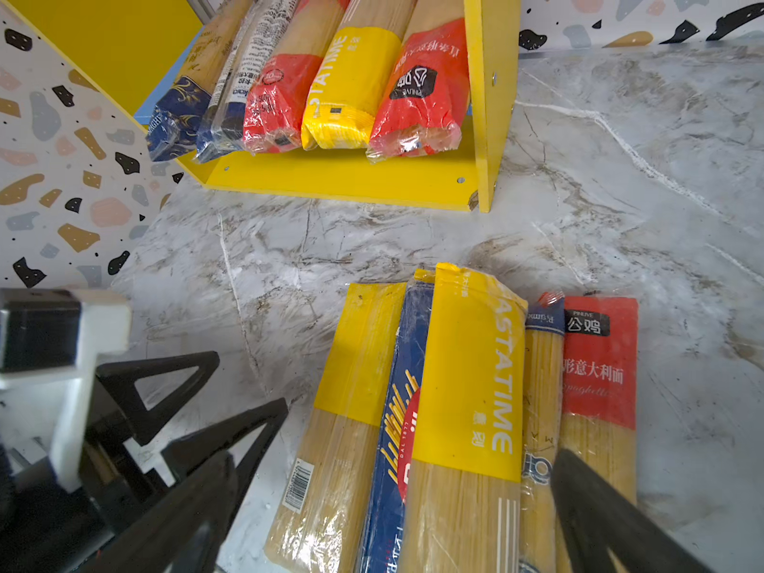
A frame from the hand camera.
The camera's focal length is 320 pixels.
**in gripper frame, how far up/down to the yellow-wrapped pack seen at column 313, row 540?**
228 mm down

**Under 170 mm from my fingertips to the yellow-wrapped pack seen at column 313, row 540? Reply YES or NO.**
NO

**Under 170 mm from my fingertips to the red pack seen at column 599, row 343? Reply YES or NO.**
NO

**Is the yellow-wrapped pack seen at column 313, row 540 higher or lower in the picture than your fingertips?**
lower

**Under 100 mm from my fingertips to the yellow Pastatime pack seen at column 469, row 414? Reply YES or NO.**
NO

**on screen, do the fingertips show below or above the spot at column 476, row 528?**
above

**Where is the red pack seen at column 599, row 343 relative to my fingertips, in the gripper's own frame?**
177 mm to the right; 78 mm down; 158 mm forward

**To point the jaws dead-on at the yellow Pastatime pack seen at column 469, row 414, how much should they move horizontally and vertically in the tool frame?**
57 mm to the right; 100 mm down

